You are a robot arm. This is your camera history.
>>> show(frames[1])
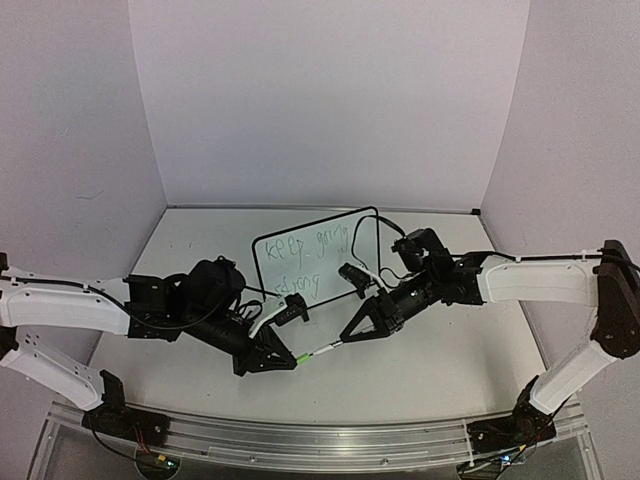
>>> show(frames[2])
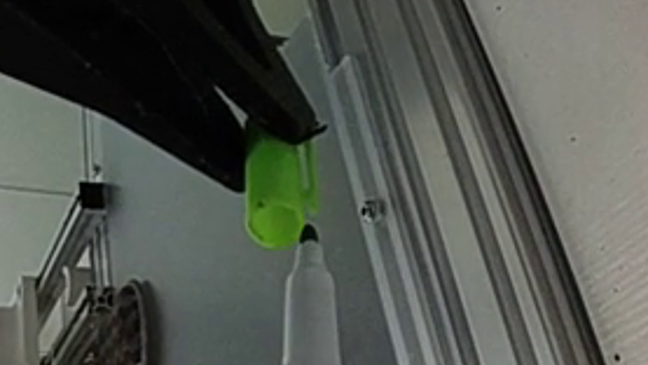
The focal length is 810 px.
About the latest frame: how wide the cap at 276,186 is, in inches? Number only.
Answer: 0.5
